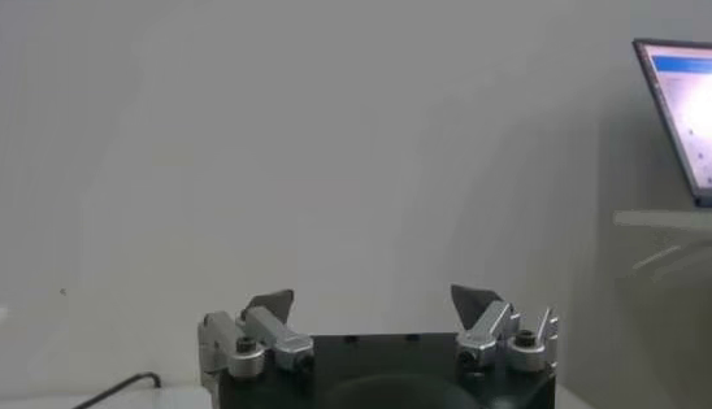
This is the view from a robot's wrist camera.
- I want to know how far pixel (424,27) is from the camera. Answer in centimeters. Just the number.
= 58.3
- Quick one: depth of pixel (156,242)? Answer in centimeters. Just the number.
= 55.5
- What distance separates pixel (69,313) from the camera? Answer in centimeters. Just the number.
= 54.7
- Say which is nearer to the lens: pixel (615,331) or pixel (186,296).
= pixel (186,296)
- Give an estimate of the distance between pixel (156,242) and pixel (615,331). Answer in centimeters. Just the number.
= 70.1
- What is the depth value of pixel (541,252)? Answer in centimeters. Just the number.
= 64.7
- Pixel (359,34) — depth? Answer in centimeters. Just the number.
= 56.6
